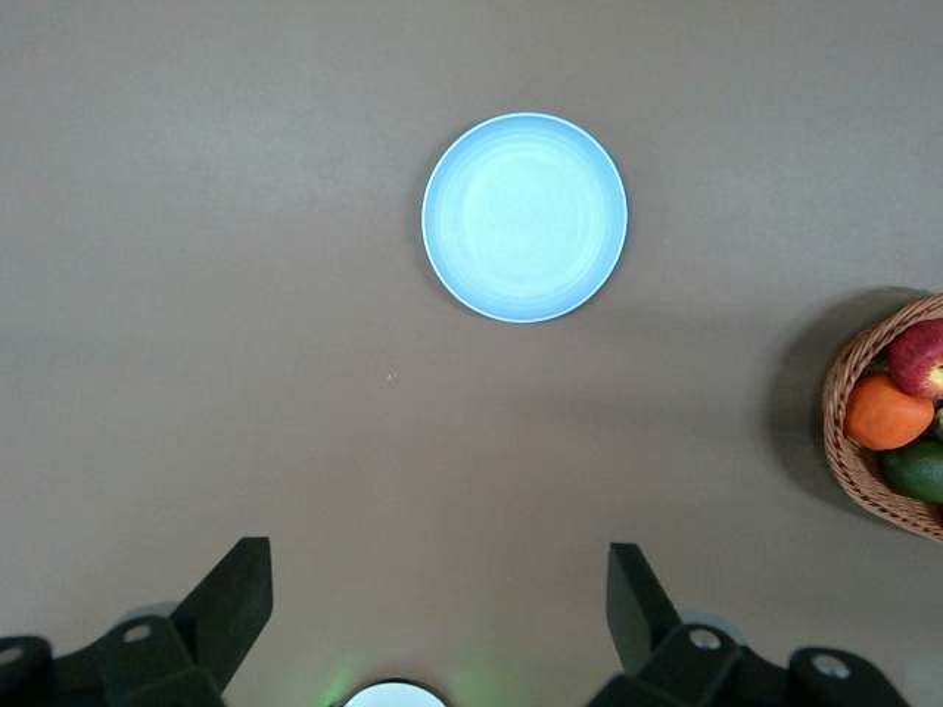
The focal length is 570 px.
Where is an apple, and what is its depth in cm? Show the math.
Pixel: (917, 354)
Edge pixels: (914, 324), (914, 396)
Size in pixels = 396 - 324 = 72 px
True size ~ 6.7 cm
Depth = focal length * true size / size in pixels = 570 * 6.7 / 72 = 53.0 cm
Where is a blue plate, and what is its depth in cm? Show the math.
Pixel: (526, 217)
Edge pixels: (524, 112), (524, 323)
Size in pixels = 323 - 112 = 211 px
True size ~ 20.0 cm
Depth = focal length * true size / size in pixels = 570 * 20.0 / 211 = 54.0 cm
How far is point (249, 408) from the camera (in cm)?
62.3
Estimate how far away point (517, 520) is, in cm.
65.1
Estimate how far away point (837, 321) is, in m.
0.598
